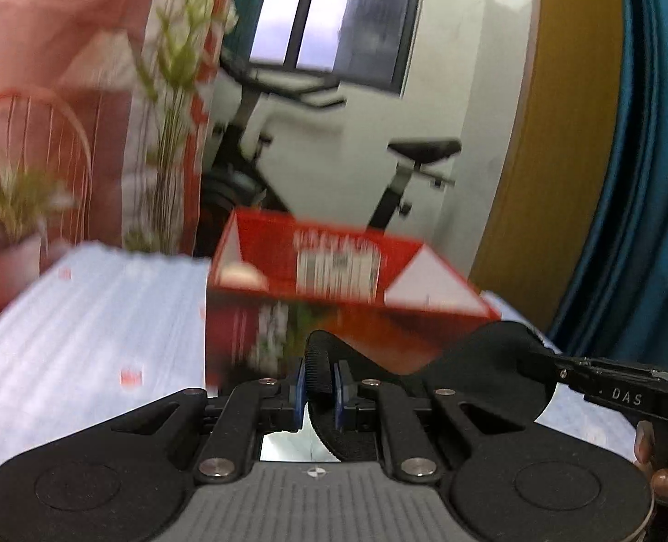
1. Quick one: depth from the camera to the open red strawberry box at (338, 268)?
Close to 0.531 metres.
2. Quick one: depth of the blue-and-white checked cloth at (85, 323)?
Close to 0.354 metres.
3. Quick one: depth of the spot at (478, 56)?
Close to 1.124 metres.
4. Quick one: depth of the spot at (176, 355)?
Close to 0.358 metres.
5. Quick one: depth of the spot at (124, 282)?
Close to 0.470 metres.
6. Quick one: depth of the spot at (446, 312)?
Close to 0.324 metres.
